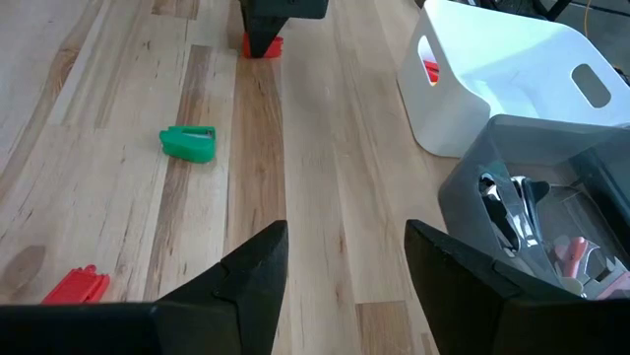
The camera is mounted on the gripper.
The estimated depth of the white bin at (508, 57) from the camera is 36.6 cm.
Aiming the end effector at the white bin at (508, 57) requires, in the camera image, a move up.
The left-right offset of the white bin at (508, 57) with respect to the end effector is 20.6 cm right.
